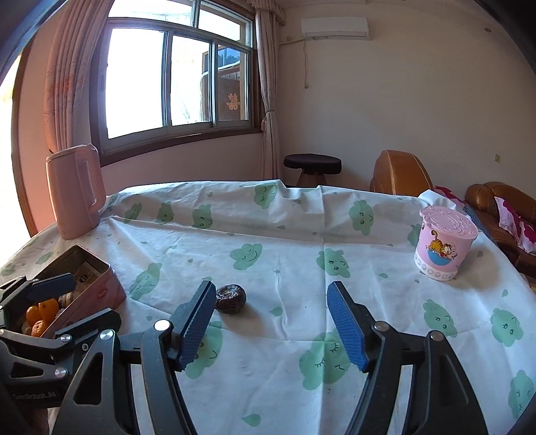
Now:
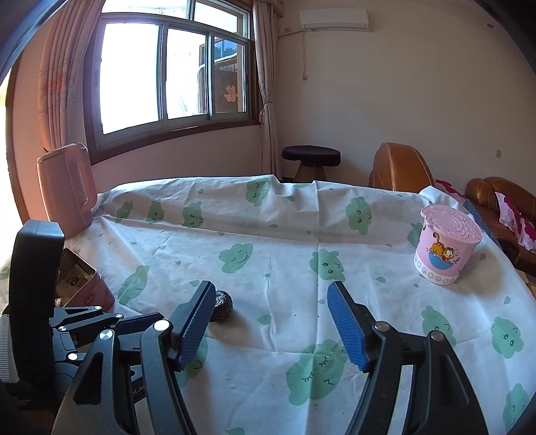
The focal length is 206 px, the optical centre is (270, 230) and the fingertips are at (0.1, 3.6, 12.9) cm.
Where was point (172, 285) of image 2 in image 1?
[185, 281]
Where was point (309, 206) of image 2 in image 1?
[314, 208]
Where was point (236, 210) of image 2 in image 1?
[245, 212]
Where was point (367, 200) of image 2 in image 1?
[370, 203]
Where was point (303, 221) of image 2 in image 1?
[309, 223]
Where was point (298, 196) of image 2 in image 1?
[304, 200]
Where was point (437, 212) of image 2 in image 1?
[435, 212]
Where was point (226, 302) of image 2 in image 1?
[240, 294]
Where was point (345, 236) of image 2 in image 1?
[349, 237]
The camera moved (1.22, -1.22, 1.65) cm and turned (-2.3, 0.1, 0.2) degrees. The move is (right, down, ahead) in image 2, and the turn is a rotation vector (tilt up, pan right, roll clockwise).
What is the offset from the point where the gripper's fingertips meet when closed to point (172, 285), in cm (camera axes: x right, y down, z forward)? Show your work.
In image 1: (185, 281)
Lens distortion: too large to triangulate
Depth by eye ≈ 22.9 cm
Right of the camera ≈ -12.1 cm
Down from the camera ≈ 6.8 cm
Offset = (right, down, depth) - fingertips = (-12.1, 6.8, 22.9) - (0.1, 3.6, 12.9) = (-12.2, 3.2, 10.0) cm
Between the fingers? no
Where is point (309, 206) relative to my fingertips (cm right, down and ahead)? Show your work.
In image 1: (314, 208)
Lens distortion: small
Corrected for the turn = (314, 208) rotated by (2.3, -0.1, -0.2) degrees = (314, 199)
Disparity in y = 199 - 206 = -7 px, too small to triangulate
Depth by eye ≈ 32.3 cm
Right of the camera ≈ 6.2 cm
Down from the camera ≈ -3.9 cm
Offset = (right, down, depth) - fingertips = (6.2, -3.9, 32.3) - (0.1, 3.6, 12.9) = (6.1, -7.5, 19.4) cm
Between the fingers? no
